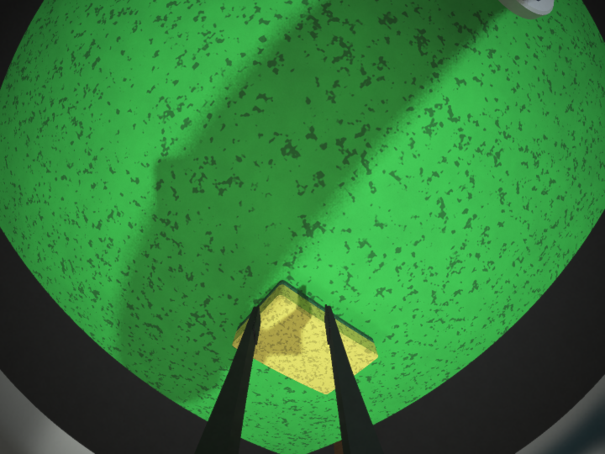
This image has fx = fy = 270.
| line length point 518,15 to the sponge at 303,339 | 0.34 metres |
| the sponge at 303,339 camera depth | 0.19 metres |
| nearest pick (point 330,179, point 592,251) | point 330,179 |
| point 194,428/point 419,324 farther from lens | point 194,428 |
